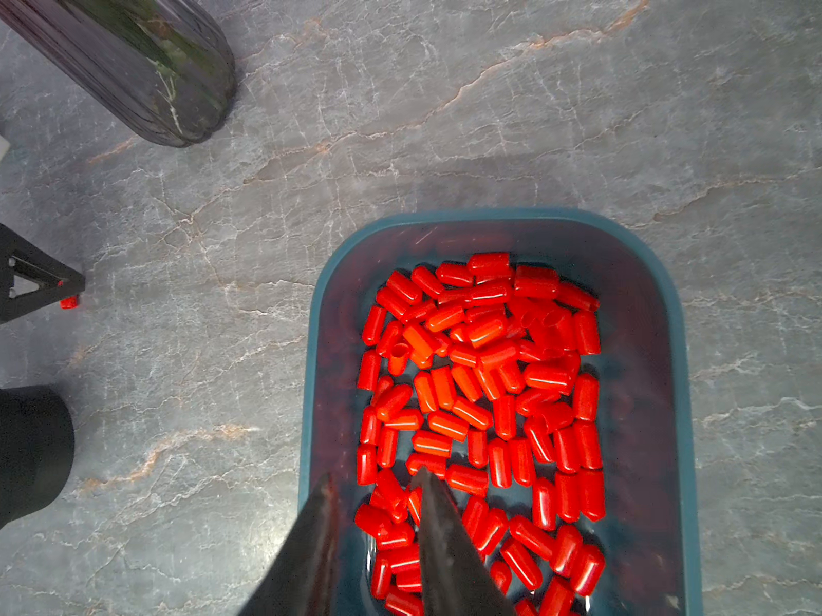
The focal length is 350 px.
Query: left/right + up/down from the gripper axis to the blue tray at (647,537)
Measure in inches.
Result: To center the blue tray at (647,537) on the tool axis, the gripper moves 4.8 in to the right and 2.8 in down.
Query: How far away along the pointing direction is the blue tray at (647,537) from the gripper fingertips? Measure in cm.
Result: Close to 3.3 cm.
